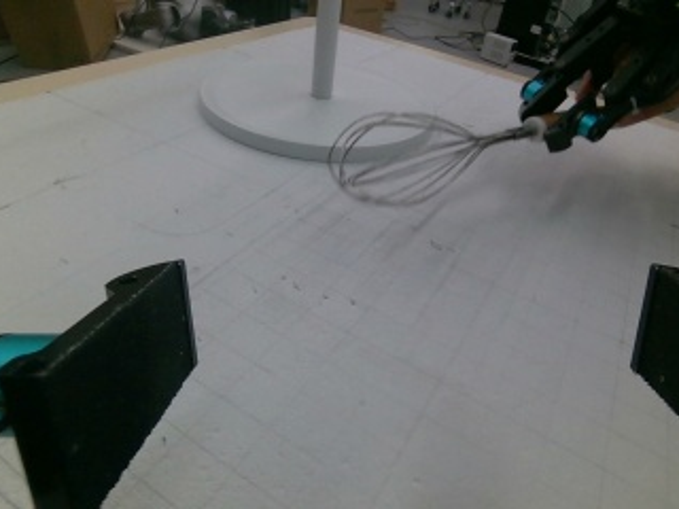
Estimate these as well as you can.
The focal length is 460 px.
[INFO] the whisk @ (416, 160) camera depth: 0.37 m.
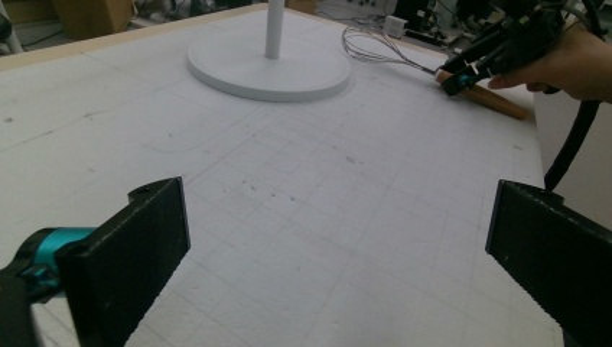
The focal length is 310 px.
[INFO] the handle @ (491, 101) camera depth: 0.40 m.
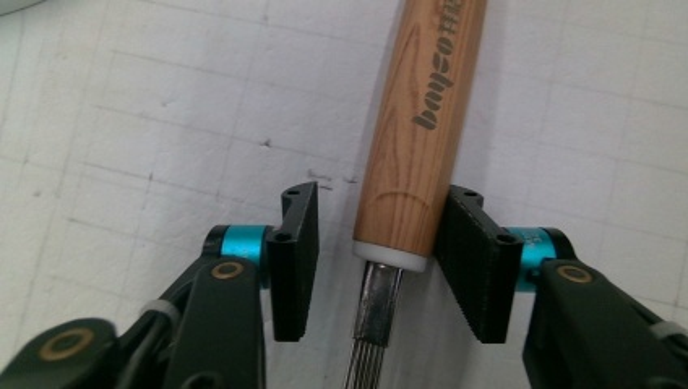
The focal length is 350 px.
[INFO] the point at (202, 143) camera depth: 0.11 m.
